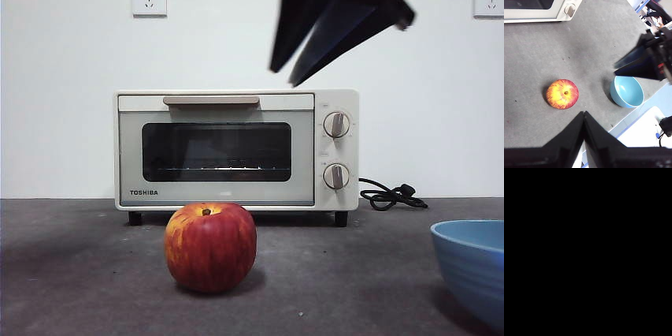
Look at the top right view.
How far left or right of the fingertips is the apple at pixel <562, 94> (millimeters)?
left: 51
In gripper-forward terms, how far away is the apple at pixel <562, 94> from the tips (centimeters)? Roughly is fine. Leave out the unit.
24
